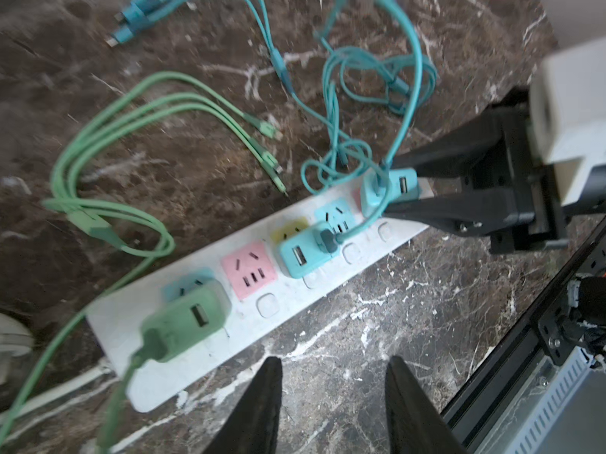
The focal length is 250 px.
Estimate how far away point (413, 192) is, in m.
0.184
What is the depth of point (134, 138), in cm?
21.1
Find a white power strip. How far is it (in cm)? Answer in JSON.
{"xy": [115, 316], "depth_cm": 16.9}
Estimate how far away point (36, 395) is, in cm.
17.4
